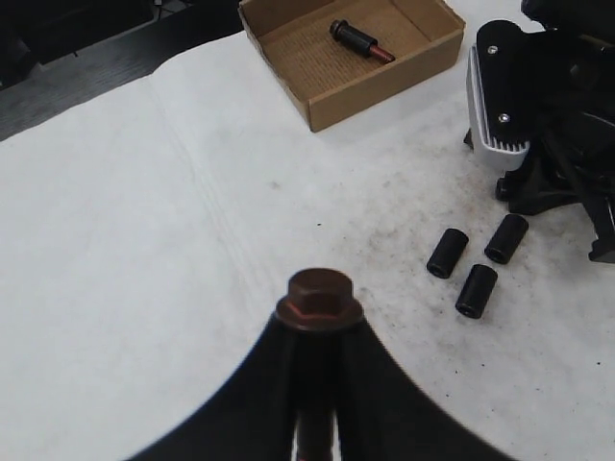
The 3D distance between the spot at pixel 400,355 and the spot at pixel 368,417 comes to 26.1 centimetres.
Checking the spot at pixel 400,355 against the spot at pixel 515,30, the farther from the camera turns out to be the spot at pixel 400,355.
The spot at pixel 597,360 appears at a camera distance of 30.3 centimetres.
Relative to the camera, the spot at pixel 319,215 sits at a depth of 37.9 centimetres.
The segment joining the spot at pixel 515,30 and the spot at pixel 597,360 has a length of 21.0 centimetres.
Compared with the spot at pixel 368,417, the spot at pixel 142,14 is farther from the lens by 155.7 centimetres.
Measured point to point, the spot at pixel 142,14 and the spot at pixel 319,215 are 152.8 centimetres apart.
